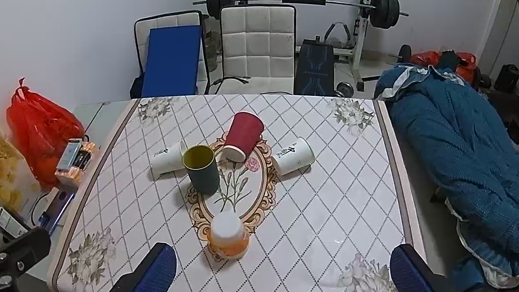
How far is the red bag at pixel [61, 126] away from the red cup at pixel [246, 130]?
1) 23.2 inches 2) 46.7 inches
1
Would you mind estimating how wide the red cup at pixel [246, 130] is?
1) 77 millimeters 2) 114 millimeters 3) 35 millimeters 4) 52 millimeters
1
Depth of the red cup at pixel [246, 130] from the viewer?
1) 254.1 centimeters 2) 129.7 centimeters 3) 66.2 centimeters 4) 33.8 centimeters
3
